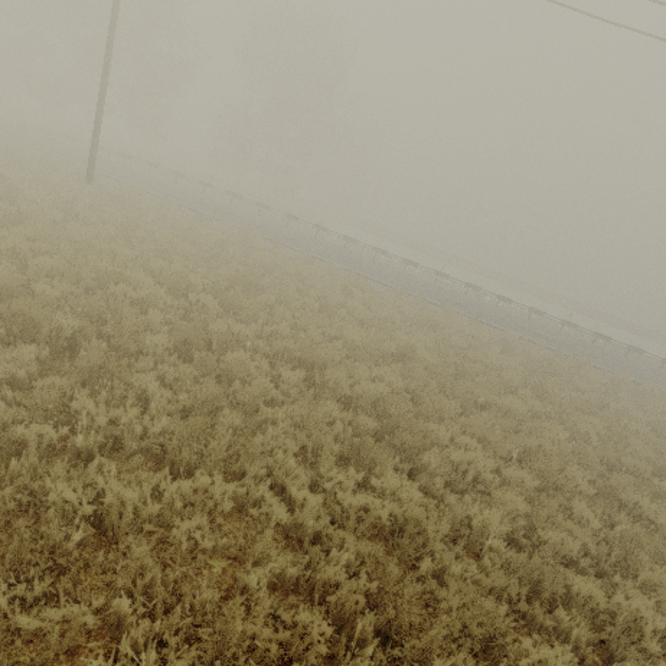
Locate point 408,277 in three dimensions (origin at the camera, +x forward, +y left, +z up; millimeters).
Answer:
(26590, -4133, 3041)

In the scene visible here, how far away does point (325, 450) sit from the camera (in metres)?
5.79

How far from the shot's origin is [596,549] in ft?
21.7

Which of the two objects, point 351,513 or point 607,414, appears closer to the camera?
point 351,513

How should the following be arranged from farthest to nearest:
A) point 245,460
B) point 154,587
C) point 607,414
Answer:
point 607,414 → point 245,460 → point 154,587

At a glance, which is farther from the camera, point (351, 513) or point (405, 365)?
point (405, 365)

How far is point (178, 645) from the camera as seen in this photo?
3390 millimetres

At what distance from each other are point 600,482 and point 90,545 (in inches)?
334

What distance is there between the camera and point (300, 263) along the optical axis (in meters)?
18.9

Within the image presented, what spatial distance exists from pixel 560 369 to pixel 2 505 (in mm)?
16895

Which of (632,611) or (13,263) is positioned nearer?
(632,611)

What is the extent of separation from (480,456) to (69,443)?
5678 millimetres

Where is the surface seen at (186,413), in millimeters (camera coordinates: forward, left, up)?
(6195, 2043, -1117)

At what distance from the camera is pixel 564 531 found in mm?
6644

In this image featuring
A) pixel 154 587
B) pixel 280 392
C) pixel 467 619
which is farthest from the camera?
pixel 280 392

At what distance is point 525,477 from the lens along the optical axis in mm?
7453

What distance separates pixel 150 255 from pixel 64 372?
6.37 m

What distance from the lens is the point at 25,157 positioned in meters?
18.9
